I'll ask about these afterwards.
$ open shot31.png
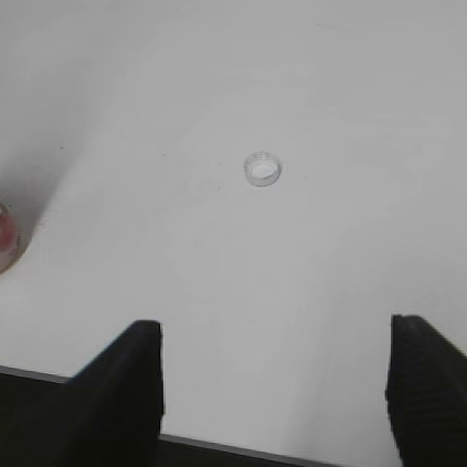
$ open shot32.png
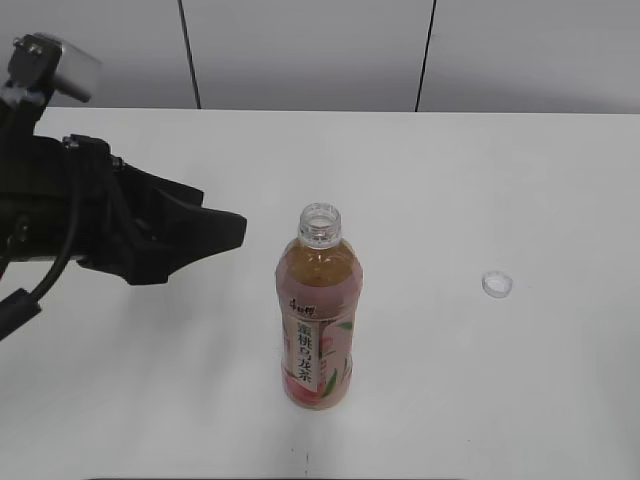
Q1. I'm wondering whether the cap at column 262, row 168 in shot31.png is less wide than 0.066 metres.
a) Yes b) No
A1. a)

